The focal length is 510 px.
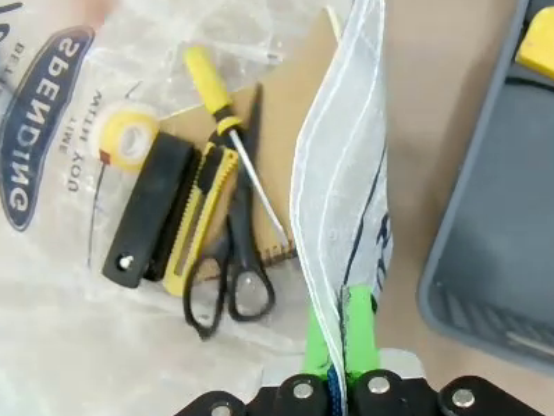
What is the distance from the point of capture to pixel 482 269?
36.9 cm

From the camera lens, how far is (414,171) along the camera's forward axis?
0.390 meters

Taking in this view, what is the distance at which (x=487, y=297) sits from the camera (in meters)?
0.366

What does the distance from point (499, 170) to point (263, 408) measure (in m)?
0.335

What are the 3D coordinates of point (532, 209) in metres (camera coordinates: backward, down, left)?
(-0.365, 0.001, -0.201)

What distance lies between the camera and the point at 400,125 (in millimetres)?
397

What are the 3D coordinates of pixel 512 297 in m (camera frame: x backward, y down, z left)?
(-0.362, 0.071, -0.183)

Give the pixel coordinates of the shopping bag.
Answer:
(35, 124)

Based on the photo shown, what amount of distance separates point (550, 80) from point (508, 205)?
0.347 feet

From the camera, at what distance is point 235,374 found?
38.1 cm

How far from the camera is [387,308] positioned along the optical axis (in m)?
0.382

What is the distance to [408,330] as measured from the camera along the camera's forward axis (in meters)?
0.377

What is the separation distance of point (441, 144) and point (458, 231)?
0.072 metres

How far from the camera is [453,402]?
9.0 cm

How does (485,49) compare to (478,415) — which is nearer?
(478,415)

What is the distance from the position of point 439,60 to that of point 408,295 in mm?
196

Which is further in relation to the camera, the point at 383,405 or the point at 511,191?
the point at 511,191

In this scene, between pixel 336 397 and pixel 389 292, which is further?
pixel 389 292
